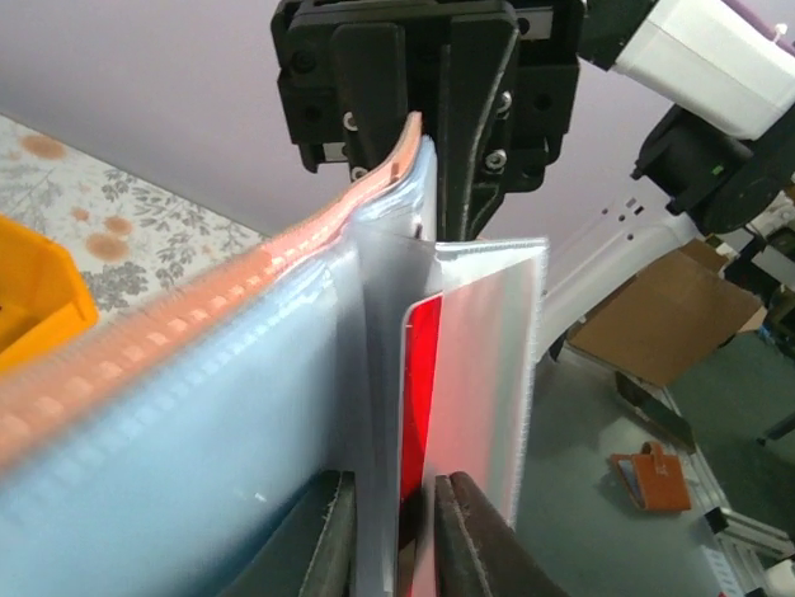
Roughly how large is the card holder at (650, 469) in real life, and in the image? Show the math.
Actual span ~ 7.9 cm
Edge pixels: (641, 450), (663, 510)
Span in the image = sqrt((663 - 641)**2 + (510 - 450)**2) = 64 px
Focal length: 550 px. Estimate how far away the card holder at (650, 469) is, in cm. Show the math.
Depth = focal length * actual span / span in the image = 550 * 7.9 / 64 = 67.9 cm
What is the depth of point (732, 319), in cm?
90.9
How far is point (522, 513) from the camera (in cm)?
59.5
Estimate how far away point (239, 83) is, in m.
0.689
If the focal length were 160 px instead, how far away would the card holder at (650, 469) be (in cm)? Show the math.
Depth = focal length * actual span / span in the image = 160 * 7.9 / 64 = 19.8 cm
